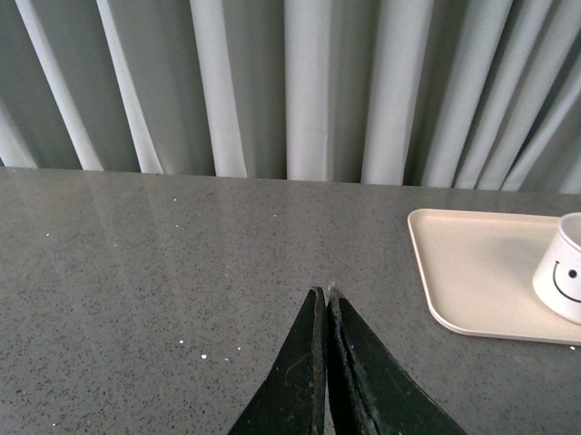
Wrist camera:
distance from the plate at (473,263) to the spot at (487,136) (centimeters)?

Around 21 cm, point to point.

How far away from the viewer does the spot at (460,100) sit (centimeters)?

52 cm from the camera.

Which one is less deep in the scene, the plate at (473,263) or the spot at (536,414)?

The spot at (536,414) sits closer.

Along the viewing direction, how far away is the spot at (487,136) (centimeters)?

54 cm or so.

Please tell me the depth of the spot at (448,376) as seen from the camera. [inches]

13 in.

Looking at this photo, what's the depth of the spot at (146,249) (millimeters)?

I'd estimate 472 mm.

